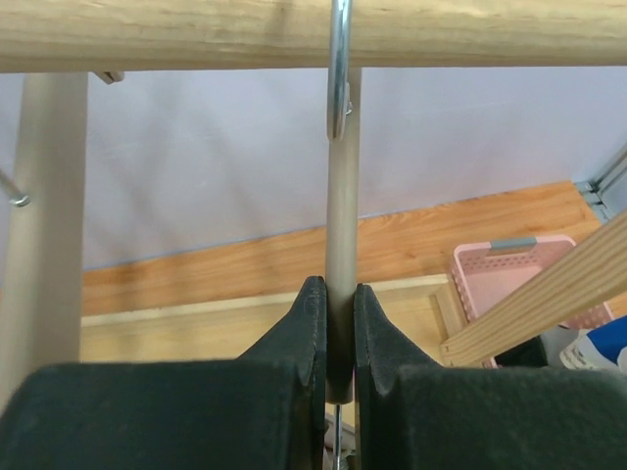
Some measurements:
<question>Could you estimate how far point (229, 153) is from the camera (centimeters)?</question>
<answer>52.6 cm.</answer>
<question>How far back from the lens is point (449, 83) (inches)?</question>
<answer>20.3 in.</answer>
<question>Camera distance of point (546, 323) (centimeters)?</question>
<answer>36.7 cm.</answer>
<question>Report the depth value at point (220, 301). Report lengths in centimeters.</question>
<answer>58.9 cm.</answer>
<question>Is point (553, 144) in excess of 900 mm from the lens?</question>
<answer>No.</answer>
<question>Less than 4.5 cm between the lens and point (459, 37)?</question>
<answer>No.</answer>
